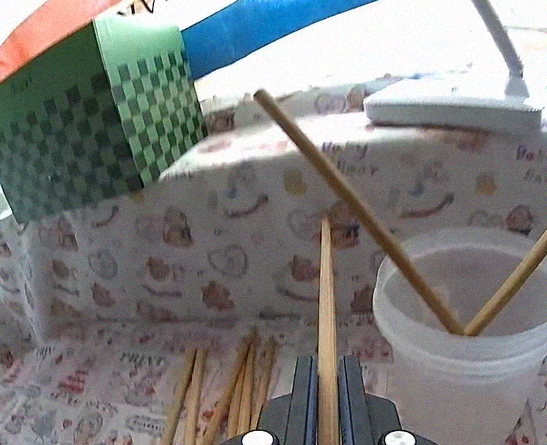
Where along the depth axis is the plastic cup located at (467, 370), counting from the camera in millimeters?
123 millimetres.
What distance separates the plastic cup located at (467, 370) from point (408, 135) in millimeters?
161 millimetres.
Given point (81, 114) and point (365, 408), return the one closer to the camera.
Point (365, 408).
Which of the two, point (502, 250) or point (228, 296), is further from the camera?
Point (228, 296).
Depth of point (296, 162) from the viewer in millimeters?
256 millimetres.
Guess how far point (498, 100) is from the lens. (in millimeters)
203 millimetres.
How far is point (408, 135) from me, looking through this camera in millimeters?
234 millimetres.
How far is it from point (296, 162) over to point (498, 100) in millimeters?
143 millimetres.
